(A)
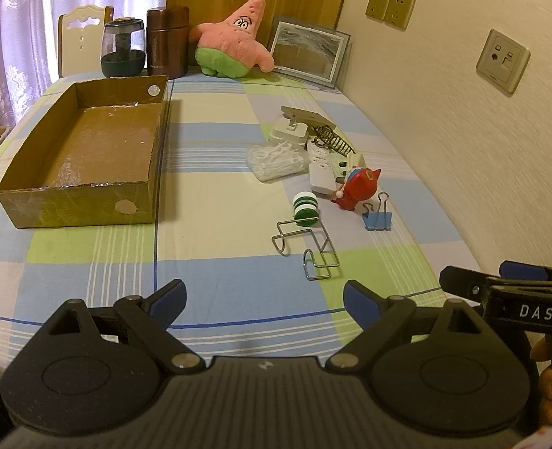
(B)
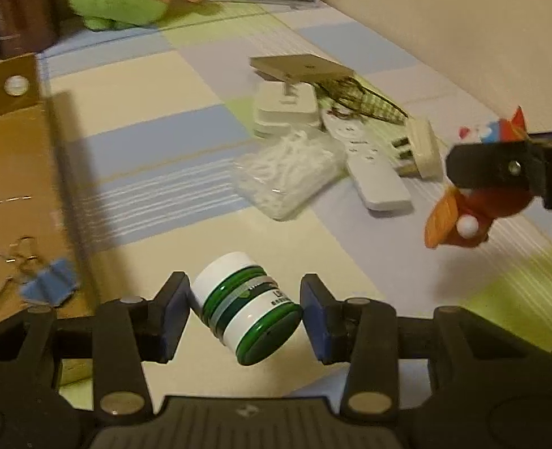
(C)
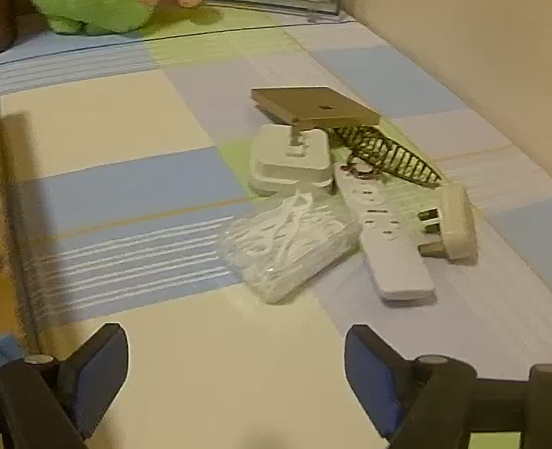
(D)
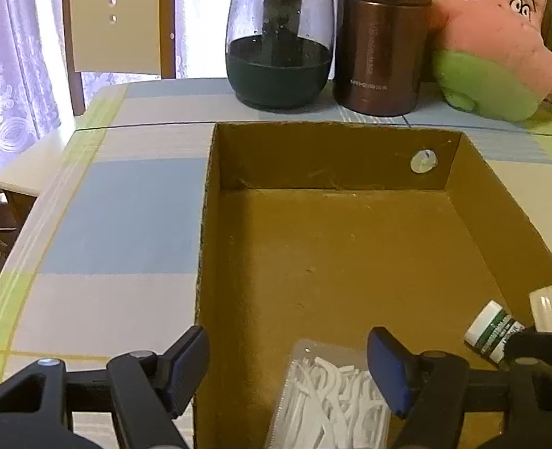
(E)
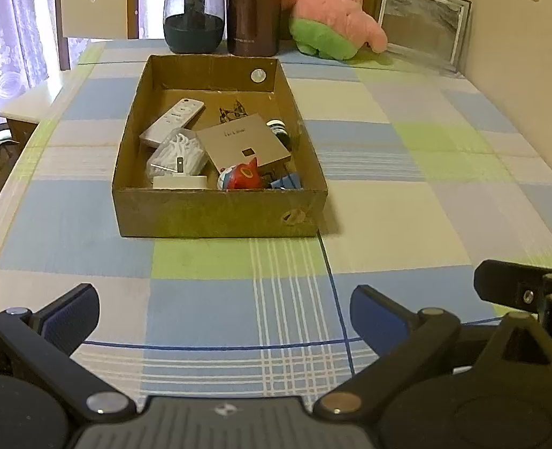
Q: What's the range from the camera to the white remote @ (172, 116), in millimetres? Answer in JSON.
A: {"result_mm": 531}
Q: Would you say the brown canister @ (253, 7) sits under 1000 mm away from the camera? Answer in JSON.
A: {"result": true}
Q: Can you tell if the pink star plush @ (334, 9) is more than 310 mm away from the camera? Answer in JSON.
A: {"result": true}
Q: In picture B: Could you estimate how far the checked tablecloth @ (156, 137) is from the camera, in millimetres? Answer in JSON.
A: {"result_mm": 378}
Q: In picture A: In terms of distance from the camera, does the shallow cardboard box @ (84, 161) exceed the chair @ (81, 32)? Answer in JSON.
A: {"result": false}
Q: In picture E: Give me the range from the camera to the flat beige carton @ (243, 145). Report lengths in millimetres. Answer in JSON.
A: {"result_mm": 456}
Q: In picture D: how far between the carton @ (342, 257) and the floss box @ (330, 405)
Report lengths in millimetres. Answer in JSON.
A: {"result_mm": 130}
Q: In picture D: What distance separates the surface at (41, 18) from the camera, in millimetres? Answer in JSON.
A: {"result_mm": 1131}
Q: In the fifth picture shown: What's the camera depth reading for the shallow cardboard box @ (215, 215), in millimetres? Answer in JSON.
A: {"result_mm": 389}
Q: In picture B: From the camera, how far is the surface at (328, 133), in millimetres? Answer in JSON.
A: {"result_mm": 381}
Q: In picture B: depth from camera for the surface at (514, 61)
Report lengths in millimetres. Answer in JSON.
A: {"result_mm": 402}
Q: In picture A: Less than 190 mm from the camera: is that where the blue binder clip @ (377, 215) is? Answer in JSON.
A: {"result": false}
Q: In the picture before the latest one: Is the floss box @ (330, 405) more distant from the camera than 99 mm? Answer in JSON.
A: {"result": true}
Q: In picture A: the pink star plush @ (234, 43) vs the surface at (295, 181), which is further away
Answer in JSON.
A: {"result": "pink star plush @ (234, 43)"}
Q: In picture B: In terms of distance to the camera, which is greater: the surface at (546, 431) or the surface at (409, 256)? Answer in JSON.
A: {"result": "surface at (409, 256)"}
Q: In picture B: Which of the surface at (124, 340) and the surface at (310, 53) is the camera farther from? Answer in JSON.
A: {"result": "surface at (310, 53)"}
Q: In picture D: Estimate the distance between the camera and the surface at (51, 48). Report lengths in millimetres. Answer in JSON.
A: {"result_mm": 1201}
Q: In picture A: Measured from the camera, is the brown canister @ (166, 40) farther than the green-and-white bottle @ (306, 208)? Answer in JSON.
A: {"result": true}
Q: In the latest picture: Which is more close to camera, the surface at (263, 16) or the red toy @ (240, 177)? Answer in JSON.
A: {"result": "red toy @ (240, 177)"}
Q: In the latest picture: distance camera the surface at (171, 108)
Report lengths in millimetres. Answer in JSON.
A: {"result_mm": 555}
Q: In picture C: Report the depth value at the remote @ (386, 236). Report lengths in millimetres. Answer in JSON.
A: {"result_mm": 367}
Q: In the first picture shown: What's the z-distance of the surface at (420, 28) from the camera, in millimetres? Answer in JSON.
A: {"result_mm": 383}
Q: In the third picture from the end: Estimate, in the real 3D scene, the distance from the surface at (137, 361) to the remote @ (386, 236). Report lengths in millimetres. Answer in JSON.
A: {"result_mm": 184}
